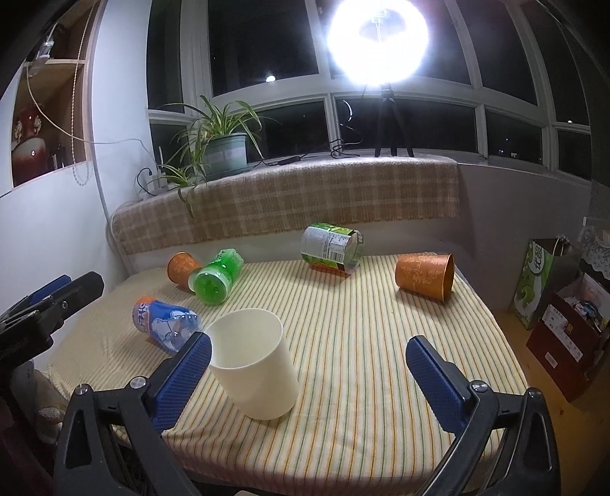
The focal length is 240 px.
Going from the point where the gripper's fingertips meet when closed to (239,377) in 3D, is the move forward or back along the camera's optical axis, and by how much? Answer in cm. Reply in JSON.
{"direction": "forward", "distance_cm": 2.7}

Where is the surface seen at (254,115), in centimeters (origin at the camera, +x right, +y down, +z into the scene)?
(-10.6, -30.2, 39.8)

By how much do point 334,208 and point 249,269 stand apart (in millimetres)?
221

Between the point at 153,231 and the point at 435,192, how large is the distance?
690mm

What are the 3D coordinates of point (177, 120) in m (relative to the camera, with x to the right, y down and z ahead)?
(-0.618, -0.687, 0.839)

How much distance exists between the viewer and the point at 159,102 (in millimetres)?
764

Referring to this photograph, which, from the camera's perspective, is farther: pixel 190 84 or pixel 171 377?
pixel 190 84

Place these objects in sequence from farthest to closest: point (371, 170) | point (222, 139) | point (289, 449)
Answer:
point (222, 139) > point (371, 170) > point (289, 449)

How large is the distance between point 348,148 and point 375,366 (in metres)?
1.116

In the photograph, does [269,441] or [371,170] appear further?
[371,170]

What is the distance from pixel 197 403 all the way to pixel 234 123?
0.623 metres

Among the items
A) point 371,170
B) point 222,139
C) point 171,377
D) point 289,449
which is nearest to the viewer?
point 171,377

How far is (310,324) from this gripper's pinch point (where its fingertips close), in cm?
19.7

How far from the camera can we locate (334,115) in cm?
99.8

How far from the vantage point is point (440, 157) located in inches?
16.61

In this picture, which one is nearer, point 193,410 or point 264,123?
point 193,410

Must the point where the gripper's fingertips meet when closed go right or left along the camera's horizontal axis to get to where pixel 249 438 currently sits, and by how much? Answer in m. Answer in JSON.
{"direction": "left", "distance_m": 0.056}

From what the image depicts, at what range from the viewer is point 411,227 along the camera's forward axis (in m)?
0.470

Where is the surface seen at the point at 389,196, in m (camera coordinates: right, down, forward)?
(0.169, -0.138, 0.444)

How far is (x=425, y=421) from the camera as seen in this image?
0.164m

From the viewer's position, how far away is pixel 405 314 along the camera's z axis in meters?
0.308

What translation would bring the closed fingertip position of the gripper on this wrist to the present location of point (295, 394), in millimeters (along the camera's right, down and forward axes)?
(-12, 90, 75)

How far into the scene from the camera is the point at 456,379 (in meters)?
0.065

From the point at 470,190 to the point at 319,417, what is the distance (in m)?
0.522

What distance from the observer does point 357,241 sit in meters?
0.414

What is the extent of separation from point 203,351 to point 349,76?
127.7 cm

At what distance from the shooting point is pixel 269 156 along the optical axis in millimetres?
1156
